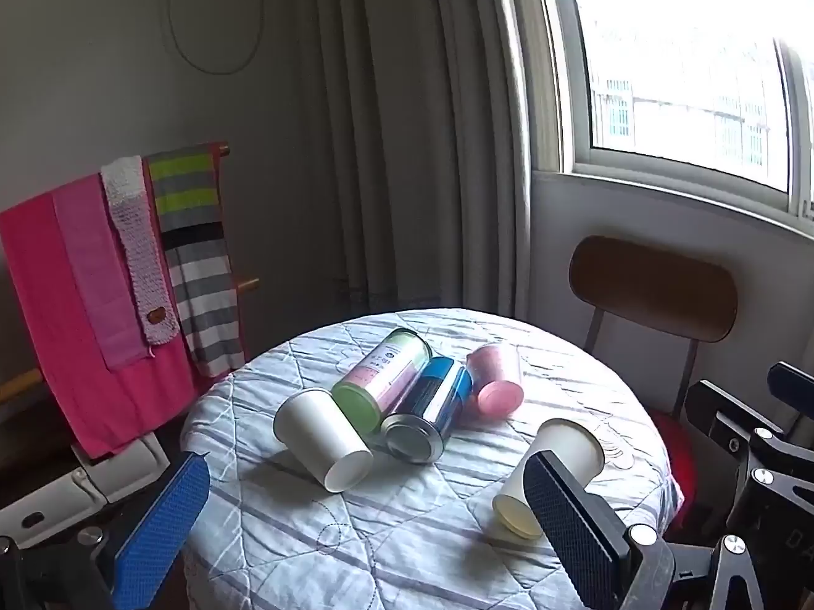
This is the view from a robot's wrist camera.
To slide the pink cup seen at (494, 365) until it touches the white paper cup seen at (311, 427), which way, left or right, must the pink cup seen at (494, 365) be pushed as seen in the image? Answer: left
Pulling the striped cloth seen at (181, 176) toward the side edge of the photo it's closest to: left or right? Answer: left
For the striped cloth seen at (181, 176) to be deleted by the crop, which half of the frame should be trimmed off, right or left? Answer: left
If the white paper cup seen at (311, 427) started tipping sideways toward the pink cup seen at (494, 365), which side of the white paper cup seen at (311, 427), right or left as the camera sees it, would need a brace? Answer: right
